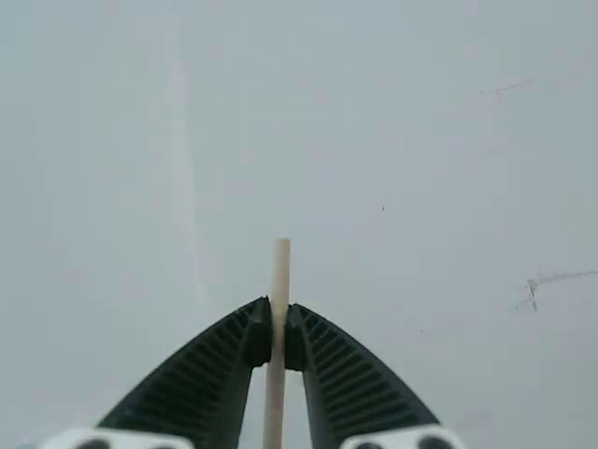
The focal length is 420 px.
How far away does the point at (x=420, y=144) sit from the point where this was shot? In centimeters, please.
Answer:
27.8 centimeters.
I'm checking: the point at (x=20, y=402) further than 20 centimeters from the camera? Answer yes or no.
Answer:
Yes.
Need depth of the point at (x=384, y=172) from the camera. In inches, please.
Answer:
11.2 inches.
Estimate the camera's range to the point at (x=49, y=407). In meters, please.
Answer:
0.320 meters.
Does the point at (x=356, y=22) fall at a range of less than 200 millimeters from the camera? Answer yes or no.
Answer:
No.
